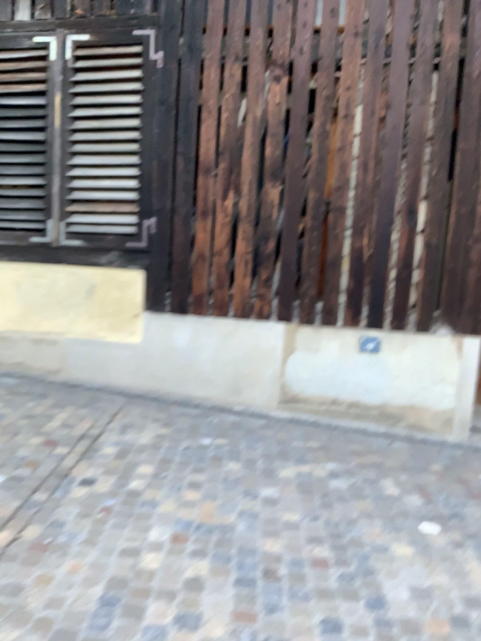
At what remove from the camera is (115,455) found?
10.6ft

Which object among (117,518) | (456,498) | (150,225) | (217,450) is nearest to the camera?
(117,518)

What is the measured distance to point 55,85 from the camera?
4.28 metres

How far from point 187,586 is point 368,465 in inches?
66.9

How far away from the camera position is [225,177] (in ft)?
13.7

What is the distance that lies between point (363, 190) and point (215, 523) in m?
2.63

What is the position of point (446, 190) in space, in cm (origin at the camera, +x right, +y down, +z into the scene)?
(152, -91, 398)

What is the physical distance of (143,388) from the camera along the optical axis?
445cm

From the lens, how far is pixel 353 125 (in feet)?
13.1

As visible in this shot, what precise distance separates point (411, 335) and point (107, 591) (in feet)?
9.38

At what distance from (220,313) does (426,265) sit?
5.26 feet

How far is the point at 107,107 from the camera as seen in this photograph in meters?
4.25

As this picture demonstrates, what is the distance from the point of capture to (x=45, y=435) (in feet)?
11.1

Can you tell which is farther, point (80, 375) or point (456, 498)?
point (80, 375)

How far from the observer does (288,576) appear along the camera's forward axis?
7.34ft

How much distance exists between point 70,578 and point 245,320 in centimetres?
248

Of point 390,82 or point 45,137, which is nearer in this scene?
point 390,82

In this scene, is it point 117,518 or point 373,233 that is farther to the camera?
point 373,233

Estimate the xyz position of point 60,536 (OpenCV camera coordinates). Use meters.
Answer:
(-0.79, 0.98, 2.37)

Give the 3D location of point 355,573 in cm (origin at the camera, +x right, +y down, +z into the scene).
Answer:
(49, 111, 230)

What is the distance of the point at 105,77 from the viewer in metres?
4.22

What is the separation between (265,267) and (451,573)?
2.47 m

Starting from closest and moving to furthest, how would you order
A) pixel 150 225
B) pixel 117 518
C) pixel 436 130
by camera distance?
pixel 117 518
pixel 436 130
pixel 150 225
